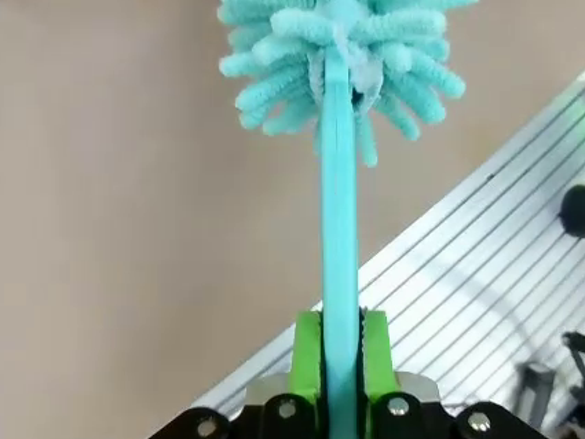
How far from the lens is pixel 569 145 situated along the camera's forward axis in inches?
26.03

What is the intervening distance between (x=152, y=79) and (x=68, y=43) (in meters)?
0.085

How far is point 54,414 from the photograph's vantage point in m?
0.415

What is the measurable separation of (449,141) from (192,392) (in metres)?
0.344

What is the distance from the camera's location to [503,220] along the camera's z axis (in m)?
0.648

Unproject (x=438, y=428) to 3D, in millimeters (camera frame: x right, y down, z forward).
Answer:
(31, 45, 98)

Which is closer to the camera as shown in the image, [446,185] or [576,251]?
[446,185]

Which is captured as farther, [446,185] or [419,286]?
[419,286]

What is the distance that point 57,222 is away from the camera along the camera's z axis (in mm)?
401

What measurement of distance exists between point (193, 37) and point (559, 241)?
0.588 m

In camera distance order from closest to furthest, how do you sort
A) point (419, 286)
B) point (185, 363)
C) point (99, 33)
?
point (99, 33), point (185, 363), point (419, 286)

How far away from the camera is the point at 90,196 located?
0.405 metres

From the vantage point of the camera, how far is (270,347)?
0.603 meters

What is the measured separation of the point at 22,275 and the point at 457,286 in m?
0.524

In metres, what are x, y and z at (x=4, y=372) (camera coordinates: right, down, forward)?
(-0.271, 0.145, 0.402)

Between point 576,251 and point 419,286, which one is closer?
point 419,286

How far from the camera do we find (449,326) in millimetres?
648

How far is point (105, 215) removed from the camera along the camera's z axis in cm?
41.0

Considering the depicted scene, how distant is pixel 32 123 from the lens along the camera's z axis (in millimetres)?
388

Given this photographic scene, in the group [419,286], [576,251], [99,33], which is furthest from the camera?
[576,251]

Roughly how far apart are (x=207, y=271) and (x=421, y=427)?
0.352m

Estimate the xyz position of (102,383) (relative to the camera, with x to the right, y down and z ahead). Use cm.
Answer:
(-17.6, 15.1, 42.2)

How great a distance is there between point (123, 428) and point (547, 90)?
1.837 ft
